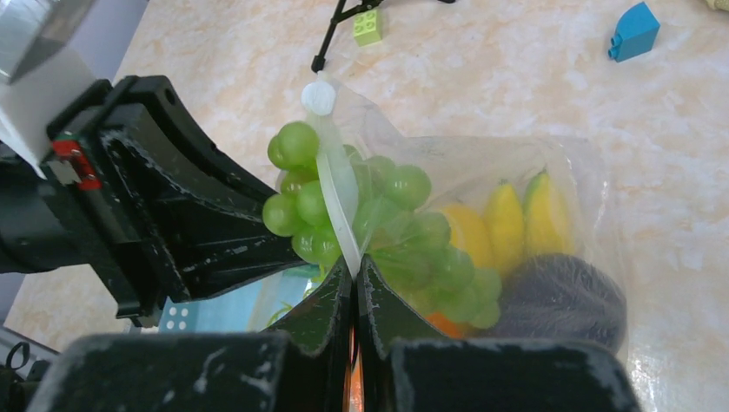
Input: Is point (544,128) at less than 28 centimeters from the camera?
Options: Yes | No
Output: No
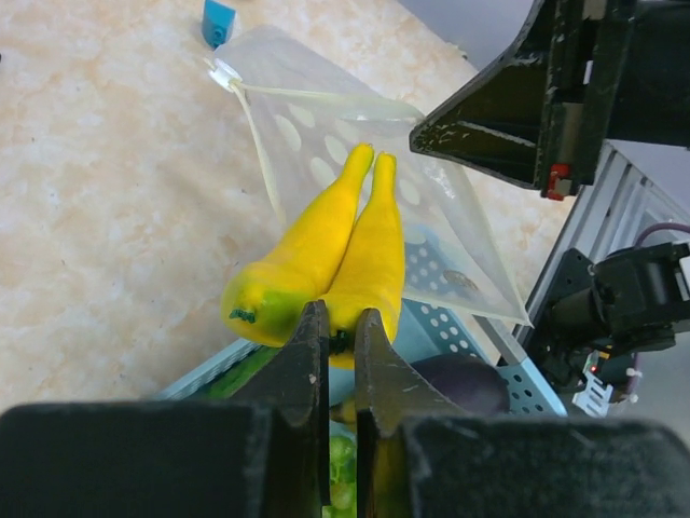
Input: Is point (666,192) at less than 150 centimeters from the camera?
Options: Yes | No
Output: Yes
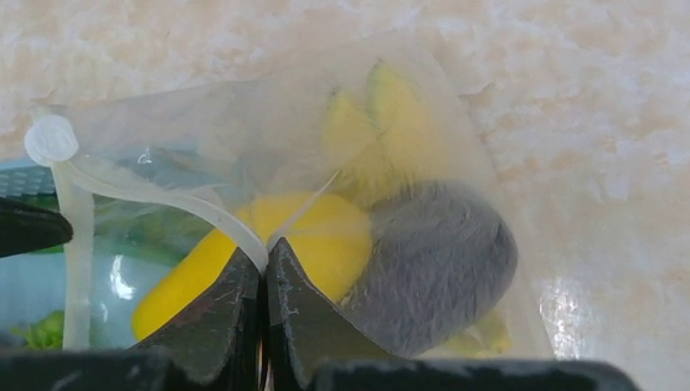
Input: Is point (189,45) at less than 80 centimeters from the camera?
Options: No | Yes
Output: Yes
